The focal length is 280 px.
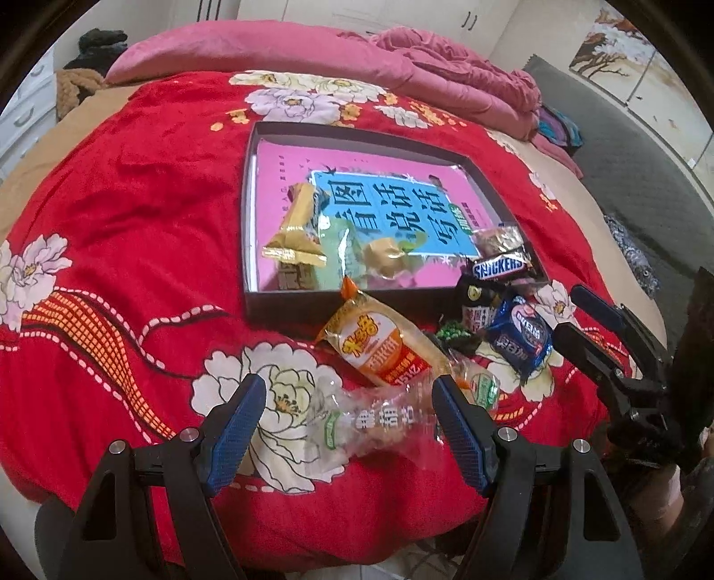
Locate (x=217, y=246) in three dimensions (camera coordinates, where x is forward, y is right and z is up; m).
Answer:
(0.188, -0.101, 0.045)

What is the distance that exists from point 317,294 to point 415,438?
0.099 m

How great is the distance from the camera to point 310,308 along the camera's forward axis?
170mm

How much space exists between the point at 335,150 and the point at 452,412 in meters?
0.309

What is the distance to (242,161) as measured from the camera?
237 millimetres

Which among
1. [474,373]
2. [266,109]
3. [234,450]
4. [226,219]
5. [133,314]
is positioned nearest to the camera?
[234,450]

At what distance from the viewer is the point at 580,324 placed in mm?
274

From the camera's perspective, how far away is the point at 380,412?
13.0cm

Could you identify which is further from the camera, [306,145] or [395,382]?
[306,145]

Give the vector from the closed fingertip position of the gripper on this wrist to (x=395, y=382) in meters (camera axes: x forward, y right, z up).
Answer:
(0.029, 0.026, -0.011)

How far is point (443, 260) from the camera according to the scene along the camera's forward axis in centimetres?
25.0

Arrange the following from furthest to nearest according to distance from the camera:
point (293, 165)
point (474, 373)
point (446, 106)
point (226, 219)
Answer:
point (446, 106) → point (293, 165) → point (226, 219) → point (474, 373)

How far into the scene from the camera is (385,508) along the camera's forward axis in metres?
0.137

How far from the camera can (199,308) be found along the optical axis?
6.02 inches

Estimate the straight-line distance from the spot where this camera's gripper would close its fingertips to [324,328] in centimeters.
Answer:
4.4

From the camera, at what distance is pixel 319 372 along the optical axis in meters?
0.166

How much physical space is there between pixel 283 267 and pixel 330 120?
0.275 metres

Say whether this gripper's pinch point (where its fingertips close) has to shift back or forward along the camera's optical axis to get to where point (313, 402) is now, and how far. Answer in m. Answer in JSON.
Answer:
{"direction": "forward", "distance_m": 0.026}

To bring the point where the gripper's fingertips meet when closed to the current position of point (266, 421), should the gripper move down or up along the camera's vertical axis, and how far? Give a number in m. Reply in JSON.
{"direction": "down", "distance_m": 0.033}

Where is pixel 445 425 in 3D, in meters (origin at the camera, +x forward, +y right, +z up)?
(0.095, 0.036, -0.046)

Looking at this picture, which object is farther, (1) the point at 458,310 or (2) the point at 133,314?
(1) the point at 458,310

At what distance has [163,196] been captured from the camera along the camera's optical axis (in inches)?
7.70

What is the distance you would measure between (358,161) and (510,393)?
11.50 inches

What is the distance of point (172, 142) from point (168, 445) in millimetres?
323

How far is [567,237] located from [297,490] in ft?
1.776

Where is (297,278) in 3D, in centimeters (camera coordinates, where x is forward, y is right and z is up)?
(19.4, -3.9, 1.9)

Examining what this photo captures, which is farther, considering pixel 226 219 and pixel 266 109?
pixel 266 109
